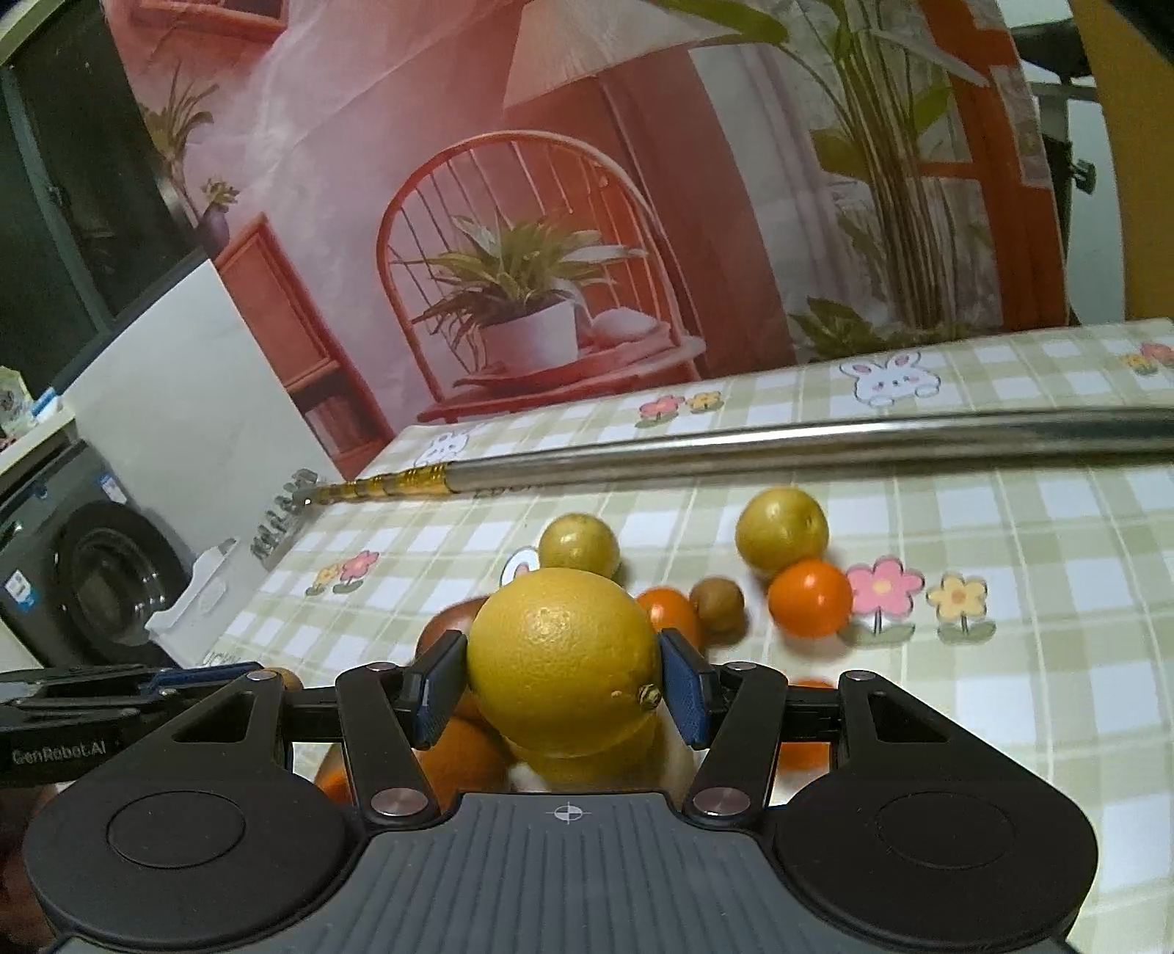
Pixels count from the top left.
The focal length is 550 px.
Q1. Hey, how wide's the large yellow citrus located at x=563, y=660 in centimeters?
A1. Side to side, the width of the large yellow citrus located at x=563, y=660 is about 4.7cm.

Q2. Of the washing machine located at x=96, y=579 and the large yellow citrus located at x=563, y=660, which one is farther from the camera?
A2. Of the large yellow citrus located at x=563, y=660 and the washing machine located at x=96, y=579, the one farther from the camera is the washing machine.

